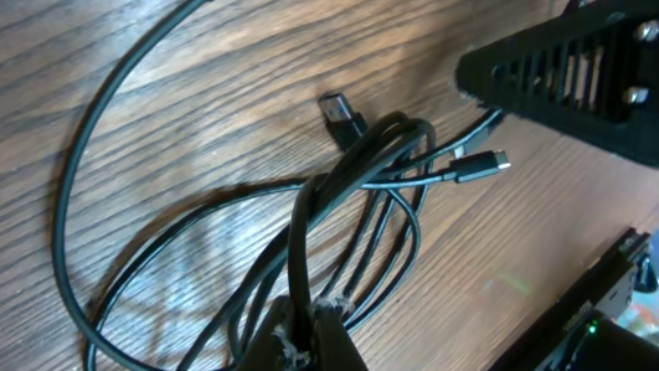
Operator: Say the depth of the spot at pixel (375, 19). In millimetres, please. Digits only.
Robot: 187
Operator: From where this photo was taken, how far away is the spot at pixel (534, 253)? In millimetres, please. Digits only.
Robot: 361
Operator: What's the 3D distance the spot at pixel (534, 253) to the spot at pixel (509, 341)? In millimetres, please. Digits only.
Robot: 97
Operator: The spot at pixel (360, 235) and the spot at pixel (509, 341): which one is nearer to the camera?
Robot: spot at pixel (360, 235)
Operator: What depth does the camera see the spot at pixel (250, 30) at? In millimetres, please. Digits only.
Robot: 155
Operator: Report the depth value at the spot at pixel (63, 209). In millimetres, please. Digits only.
Robot: 136
Operator: I'd like to know the distance between the spot at pixel (451, 186) and the spot at pixel (250, 30). In millimetres, please. Digits only.
Robot: 164
